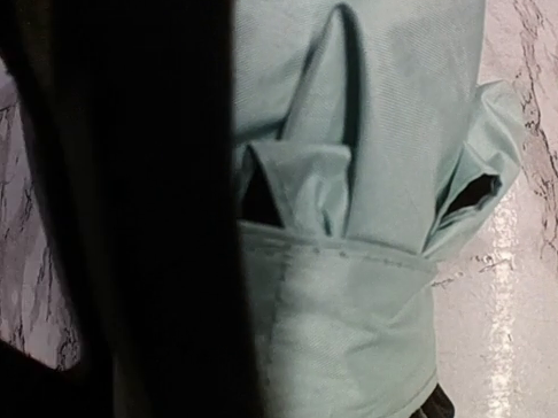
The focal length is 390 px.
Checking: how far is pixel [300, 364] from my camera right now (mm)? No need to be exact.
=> ~50 millimetres
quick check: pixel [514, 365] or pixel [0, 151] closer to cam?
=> Pixel [514, 365]
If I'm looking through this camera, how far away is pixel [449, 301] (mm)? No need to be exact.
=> ~105 millimetres
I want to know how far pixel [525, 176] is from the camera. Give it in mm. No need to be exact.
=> ~108 millimetres
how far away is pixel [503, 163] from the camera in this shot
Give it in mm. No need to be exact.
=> ~79 millimetres
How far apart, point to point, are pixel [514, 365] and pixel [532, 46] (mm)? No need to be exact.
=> ~113 millimetres
